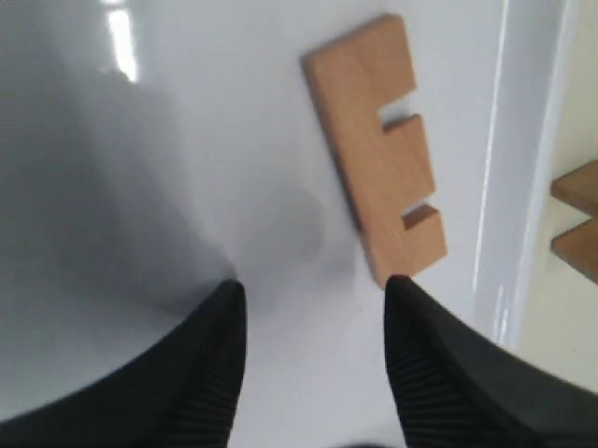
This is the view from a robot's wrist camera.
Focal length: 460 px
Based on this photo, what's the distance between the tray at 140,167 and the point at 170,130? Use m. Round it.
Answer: 0.01 m
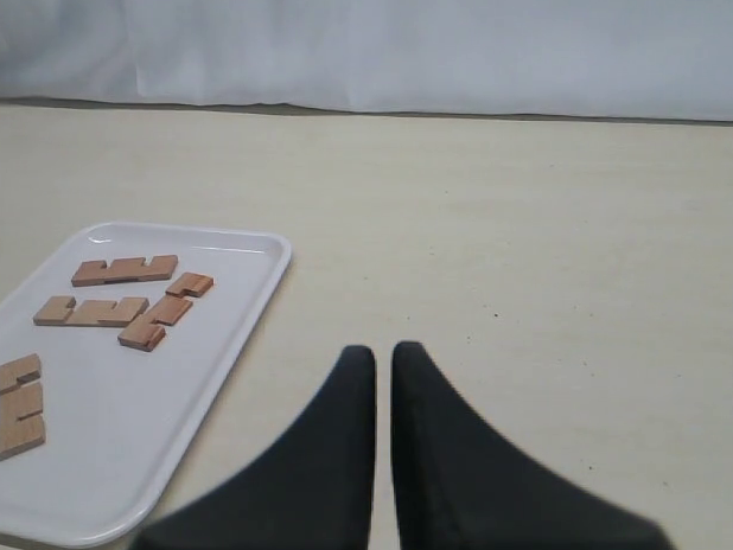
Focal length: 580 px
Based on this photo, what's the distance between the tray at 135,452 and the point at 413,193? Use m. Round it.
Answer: 0.32 m
